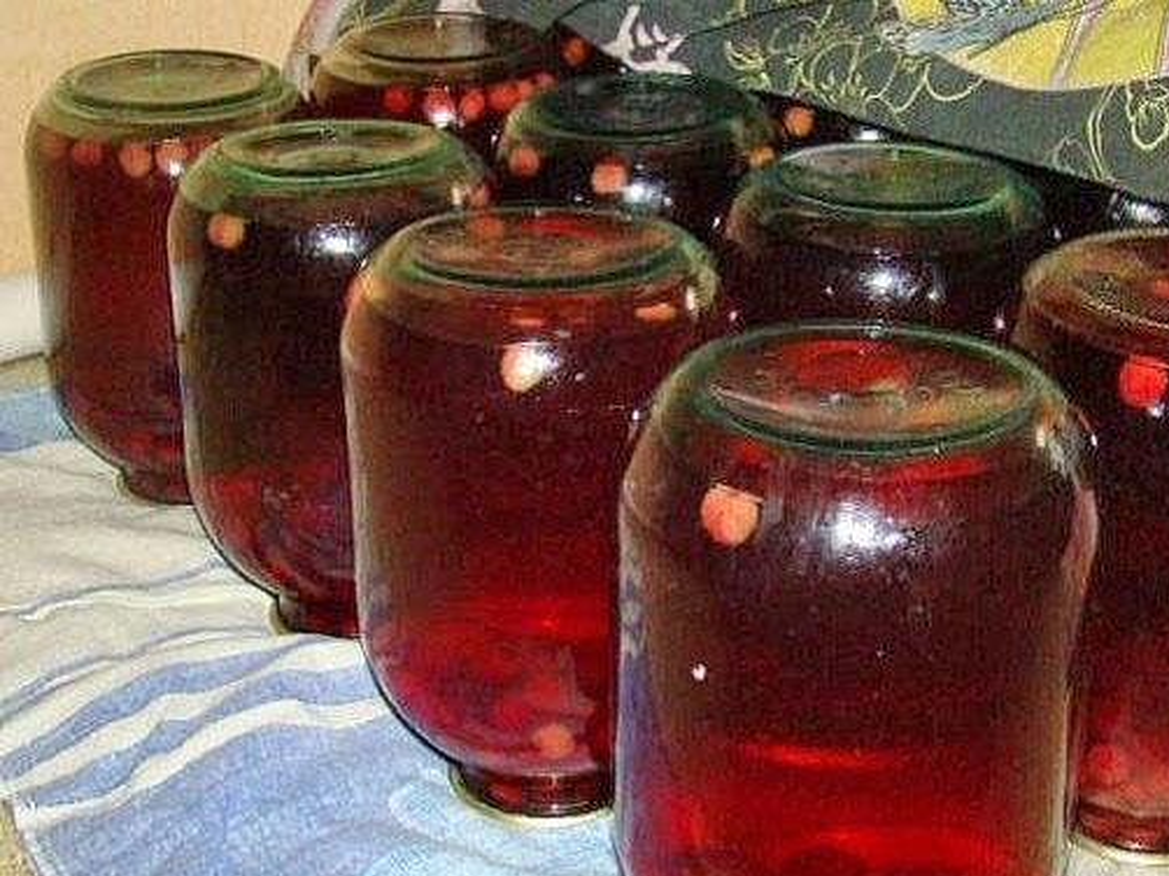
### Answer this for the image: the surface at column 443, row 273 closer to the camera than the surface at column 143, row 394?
yes

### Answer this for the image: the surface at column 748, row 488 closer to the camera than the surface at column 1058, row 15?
yes

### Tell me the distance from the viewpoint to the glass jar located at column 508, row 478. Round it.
The estimated depth of the glass jar located at column 508, row 478 from the camera is 4 ft.

